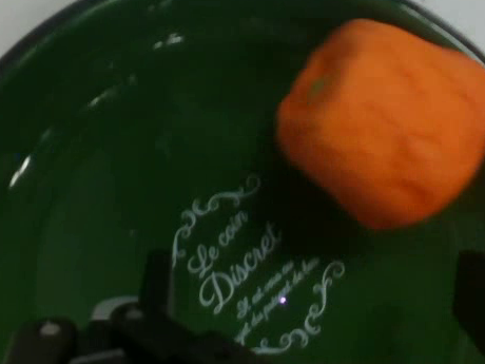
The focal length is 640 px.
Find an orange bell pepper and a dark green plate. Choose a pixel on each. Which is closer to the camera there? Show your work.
Orange bell pepper: pixel (390, 121), depth ~ 17.8 cm
Dark green plate: pixel (49, 216), depth ~ 23.3 cm
Compare the depths: 17.8 < 23.3
Closer to the camera: orange bell pepper
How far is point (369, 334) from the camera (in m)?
0.223
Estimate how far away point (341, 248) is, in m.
0.230
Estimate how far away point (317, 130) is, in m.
0.183
